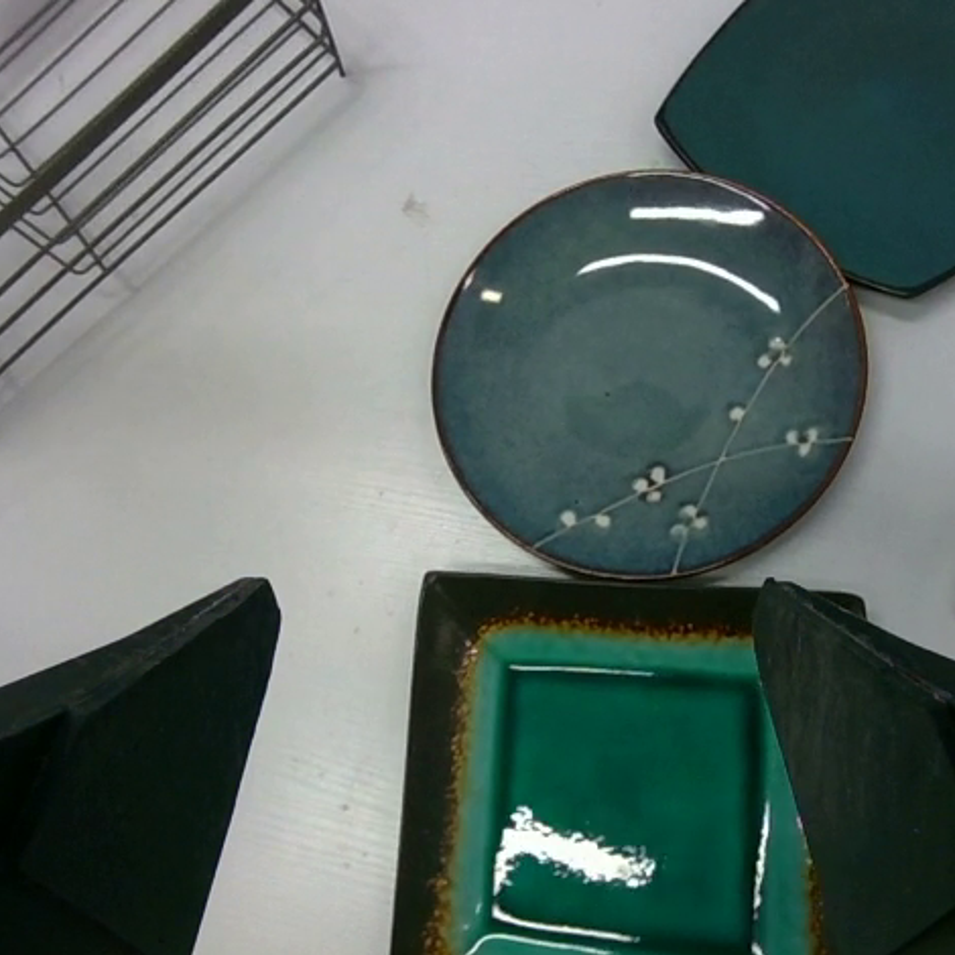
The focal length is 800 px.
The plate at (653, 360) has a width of 0.21 metres.
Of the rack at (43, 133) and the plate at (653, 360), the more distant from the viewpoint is the rack.
